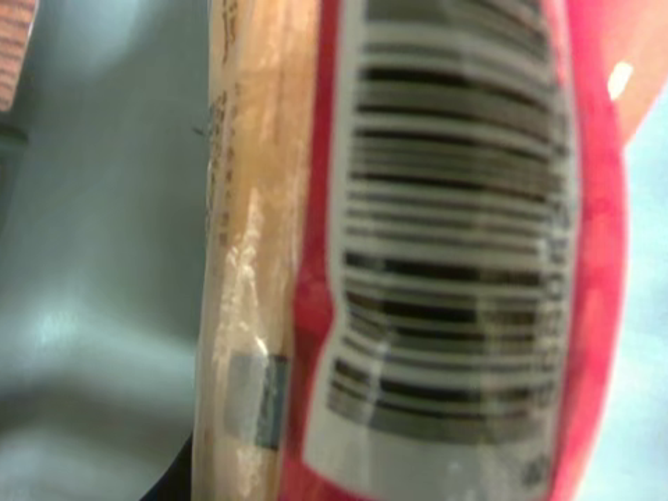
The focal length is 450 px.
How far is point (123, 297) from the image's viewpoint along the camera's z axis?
0.109m

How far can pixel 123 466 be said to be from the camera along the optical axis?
11.5cm

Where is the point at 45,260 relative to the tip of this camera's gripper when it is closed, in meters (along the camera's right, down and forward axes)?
(-0.054, -0.032, -0.003)

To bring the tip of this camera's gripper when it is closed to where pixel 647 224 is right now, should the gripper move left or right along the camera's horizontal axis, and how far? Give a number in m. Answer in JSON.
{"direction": "right", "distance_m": 0.088}

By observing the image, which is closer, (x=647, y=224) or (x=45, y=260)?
(x=45, y=260)

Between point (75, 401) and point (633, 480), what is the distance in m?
0.152

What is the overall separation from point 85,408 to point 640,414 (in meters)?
0.148

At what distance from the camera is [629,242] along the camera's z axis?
0.401 ft

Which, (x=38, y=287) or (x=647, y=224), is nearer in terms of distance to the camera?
(x=38, y=287)

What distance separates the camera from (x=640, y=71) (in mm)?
116

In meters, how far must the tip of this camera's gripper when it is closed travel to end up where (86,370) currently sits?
0.059

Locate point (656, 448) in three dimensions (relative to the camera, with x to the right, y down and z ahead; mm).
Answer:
(88, 54, 128)

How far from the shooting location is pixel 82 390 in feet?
0.370

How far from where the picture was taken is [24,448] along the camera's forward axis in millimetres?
113

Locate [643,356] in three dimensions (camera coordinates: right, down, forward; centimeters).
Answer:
(8.2, 2.8, 12.5)

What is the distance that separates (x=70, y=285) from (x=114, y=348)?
2.4cm

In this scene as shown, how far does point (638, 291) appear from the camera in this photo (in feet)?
0.405

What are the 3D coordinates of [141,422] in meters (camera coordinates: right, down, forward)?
(-0.050, 0.045, 0.114)

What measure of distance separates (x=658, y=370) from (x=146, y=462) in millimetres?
139

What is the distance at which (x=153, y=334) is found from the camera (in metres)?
0.112

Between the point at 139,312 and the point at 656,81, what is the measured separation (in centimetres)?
14.2

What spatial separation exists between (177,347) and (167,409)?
0.056ft

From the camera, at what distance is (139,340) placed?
112mm
